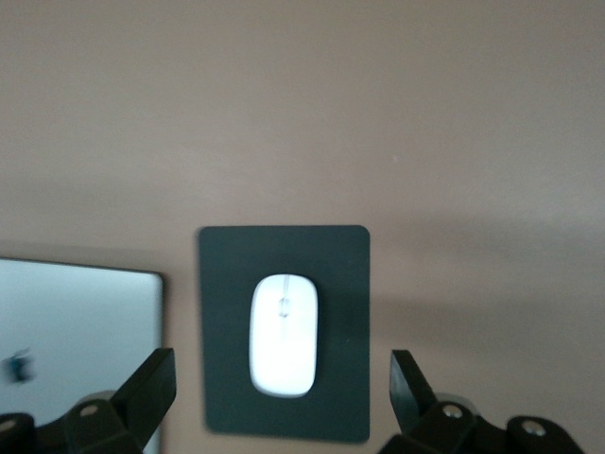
Is the breadth of the mouse smaller than 1 inch?
(A) Yes (B) No
B
Looking at this picture, how long is the mouse?
(A) 20.0 inches (B) 4.5 inches (C) 9.5 inches
B
I'd like the distance from the camera to the mouse.
(A) 19.9 inches (B) 12.8 inches
B
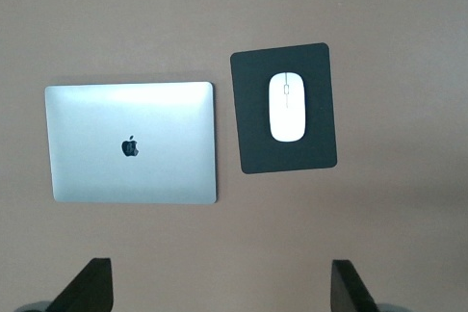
I'd like the distance from the camera to the mouse.
(A) 35.7 inches (B) 24.1 inches
B
